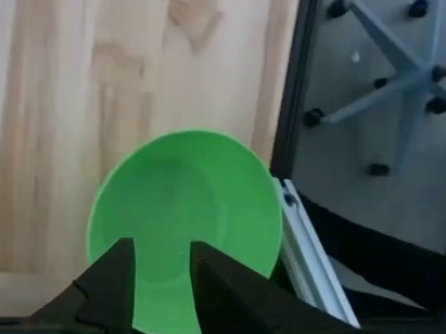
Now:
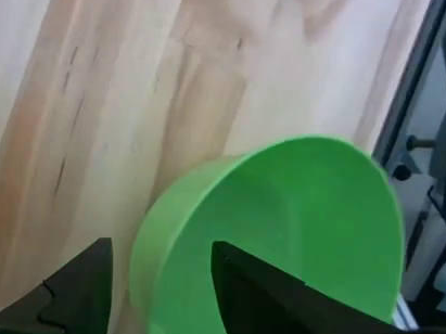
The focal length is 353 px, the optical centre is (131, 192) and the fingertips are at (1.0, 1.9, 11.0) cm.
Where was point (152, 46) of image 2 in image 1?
[77, 91]
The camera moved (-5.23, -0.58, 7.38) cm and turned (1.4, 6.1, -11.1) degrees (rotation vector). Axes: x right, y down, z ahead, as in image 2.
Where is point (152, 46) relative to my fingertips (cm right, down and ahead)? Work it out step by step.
Same point in image 1: (77, 91)
Lens distortion: small
With the camera's turn undone = (77, 91) rotated by (-1.4, -6.1, 11.1) degrees = (59, 86)
Parallax in x = 59 - 152 = -93 px
Pixels from centre = 59 - 131 = -72 px
Depth = (focal length × move right - pixels from centre × move ahead) / parallax = (353 × (-5.23) - (-72) × 7.38) / (-93) = (-1846.19 - (-531.36)) / (-93) = -1314.83 / (-93) = 14.1 cm
Right of the camera = (x - centre x) × depth / focal length = (152 - 131) × 14.1 / 353 = 0.8 cm
Down from the camera = (y - centre y) × depth / focal length = (46 - 192) × 14.1 / 353 = -5.8 cm
Offset = (right, down, depth) - fingertips = (0.8, -5.8, 14.1) - (1.0, 1.9, 11.0) = (-0.2, -7.7, 3.1) cm
Between the fingers? no
